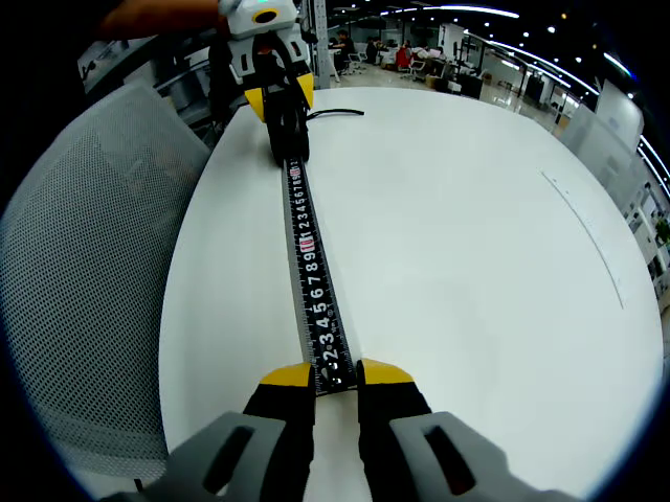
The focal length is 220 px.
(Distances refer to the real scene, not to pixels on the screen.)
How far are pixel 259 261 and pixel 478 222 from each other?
0.697ft

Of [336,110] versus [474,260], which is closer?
[474,260]

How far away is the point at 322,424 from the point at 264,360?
0.185ft

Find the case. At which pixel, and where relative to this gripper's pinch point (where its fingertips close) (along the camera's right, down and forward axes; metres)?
[288, 130], offset (-0.059, -0.202, 0.084)

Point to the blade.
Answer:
(309, 263)

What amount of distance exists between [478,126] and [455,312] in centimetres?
46.0

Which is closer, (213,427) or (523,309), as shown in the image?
(213,427)

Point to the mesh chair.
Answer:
(95, 263)

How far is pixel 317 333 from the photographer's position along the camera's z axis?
0.124 metres

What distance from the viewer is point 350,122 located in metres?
0.321

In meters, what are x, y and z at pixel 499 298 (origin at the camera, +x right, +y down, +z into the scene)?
(0.133, 0.033, 0.145)

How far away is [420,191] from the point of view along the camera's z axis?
215 millimetres

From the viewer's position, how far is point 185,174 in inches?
9.68

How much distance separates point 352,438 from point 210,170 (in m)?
0.341

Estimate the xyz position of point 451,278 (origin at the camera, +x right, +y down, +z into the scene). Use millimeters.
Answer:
(89, 16, 158)

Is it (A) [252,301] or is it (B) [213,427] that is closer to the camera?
(B) [213,427]

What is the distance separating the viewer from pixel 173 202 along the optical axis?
217 mm

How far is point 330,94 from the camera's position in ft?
1.440

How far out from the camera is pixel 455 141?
0.292 meters

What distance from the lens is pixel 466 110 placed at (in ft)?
1.383
